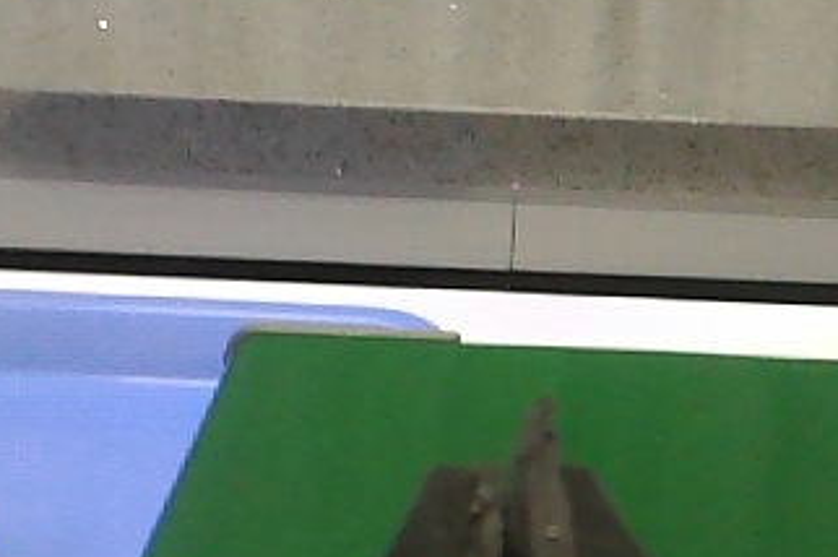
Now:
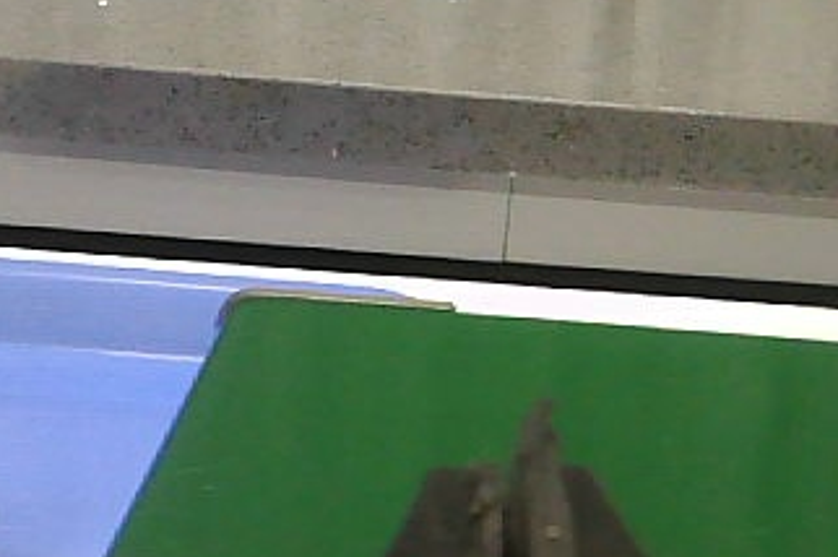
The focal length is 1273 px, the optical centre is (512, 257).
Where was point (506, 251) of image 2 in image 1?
[513, 259]
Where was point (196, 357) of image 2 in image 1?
[206, 386]
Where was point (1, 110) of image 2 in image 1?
[5, 138]
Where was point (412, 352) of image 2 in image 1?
[418, 386]
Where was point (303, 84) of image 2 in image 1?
[304, 103]
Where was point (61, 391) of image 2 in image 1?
[74, 423]
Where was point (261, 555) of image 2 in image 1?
out of view
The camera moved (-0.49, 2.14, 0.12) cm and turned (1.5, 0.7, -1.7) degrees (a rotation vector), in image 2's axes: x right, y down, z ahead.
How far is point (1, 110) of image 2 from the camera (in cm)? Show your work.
Match in image 1: (5, 138)
Lens distortion: small
With the camera's turn undone = (5, 138) rotated by (-1.5, -0.7, 1.7) degrees = (-9, 156)
Disparity in y = 156 − 110 = 46 px
Pixels from centre = 156 − 257 = -101 px
Depth = (focal length × move down − pixels from centre × move ahead) ÷ disparity = (1273 × 2.14 − (-101) × 0.12) ÷ 46 = (2724.22 − (-12.12)) ÷ 46 = 2736.34 ÷ 46 = 59.5 cm
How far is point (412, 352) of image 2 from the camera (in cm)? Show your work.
Match in image 1: (418, 386)
Lens distortion: small
With the camera's turn undone = (418, 386) rotated by (-1.5, -0.7, 1.7) degrees = (398, 417)
Disparity in y = 417 − 352 = 65 px
Pixels from centre = 417 − 257 = 160 px
Depth = (focal length × move down − pixels from centre × move ahead) ÷ disparity = (1273 × 2.14 − 160 × 0.12) ÷ 65 = (2724.22 − 19.2) ÷ 65 = 2705.02 ÷ 65 = 41.6 cm
